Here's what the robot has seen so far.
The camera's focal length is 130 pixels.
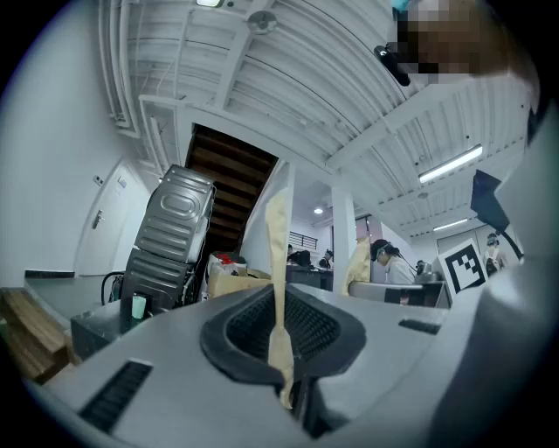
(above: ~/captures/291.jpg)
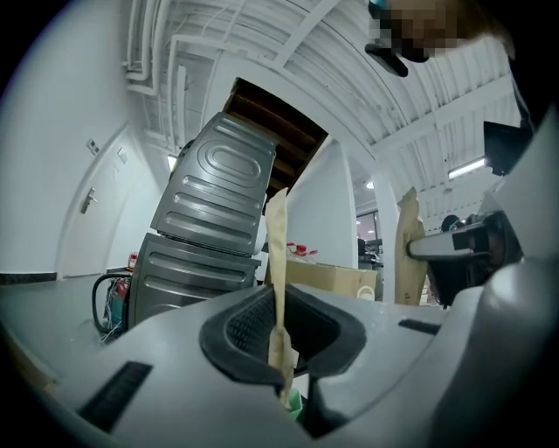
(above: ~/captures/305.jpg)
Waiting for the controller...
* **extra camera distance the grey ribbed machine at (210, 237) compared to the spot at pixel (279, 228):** 0.42 meters
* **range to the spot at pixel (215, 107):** 1.13 meters
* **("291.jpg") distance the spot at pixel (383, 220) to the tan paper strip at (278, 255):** 3.98 meters
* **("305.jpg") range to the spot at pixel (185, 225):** 0.48 meters
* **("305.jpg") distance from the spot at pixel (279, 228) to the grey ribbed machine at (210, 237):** 0.52 meters
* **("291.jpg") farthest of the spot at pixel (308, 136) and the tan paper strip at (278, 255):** the spot at pixel (308, 136)
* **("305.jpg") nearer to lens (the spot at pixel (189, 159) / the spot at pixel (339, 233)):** the spot at pixel (189, 159)
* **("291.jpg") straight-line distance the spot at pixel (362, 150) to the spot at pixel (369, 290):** 1.91 meters
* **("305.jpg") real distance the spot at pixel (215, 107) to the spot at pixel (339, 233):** 1.91 meters
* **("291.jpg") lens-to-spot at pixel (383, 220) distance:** 2.98 meters
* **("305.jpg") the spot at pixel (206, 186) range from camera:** 0.56 meters
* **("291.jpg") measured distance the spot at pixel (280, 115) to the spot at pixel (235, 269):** 1.80 meters
